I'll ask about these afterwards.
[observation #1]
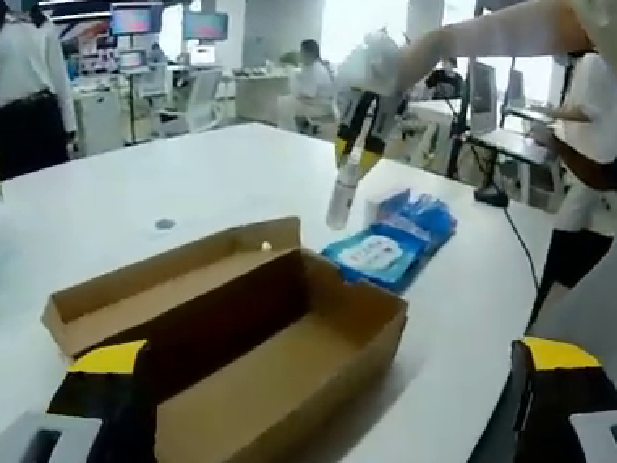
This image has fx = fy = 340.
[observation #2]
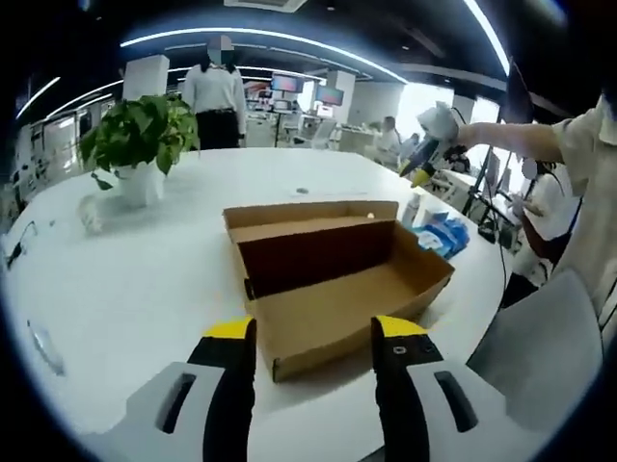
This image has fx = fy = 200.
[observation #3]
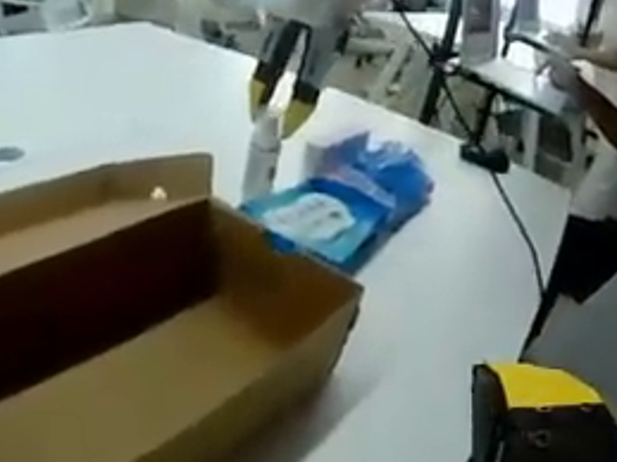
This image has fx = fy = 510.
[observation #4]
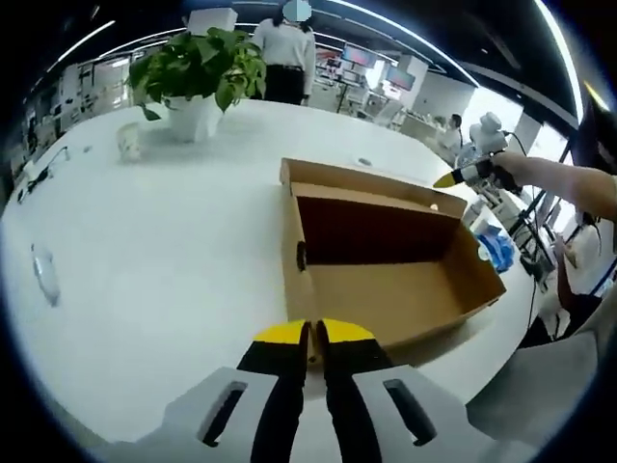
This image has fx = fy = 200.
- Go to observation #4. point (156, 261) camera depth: 7.7 inches
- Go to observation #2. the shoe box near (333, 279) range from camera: 13.1 inches
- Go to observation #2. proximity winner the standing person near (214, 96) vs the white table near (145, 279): The white table
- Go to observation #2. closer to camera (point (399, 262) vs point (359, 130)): Point (399, 262)
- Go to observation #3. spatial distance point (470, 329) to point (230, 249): 9.9 inches
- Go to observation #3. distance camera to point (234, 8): 122.1 inches
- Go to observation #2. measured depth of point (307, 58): 171.1 inches
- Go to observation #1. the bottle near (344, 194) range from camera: 19.7 inches
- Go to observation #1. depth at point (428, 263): 21.6 inches
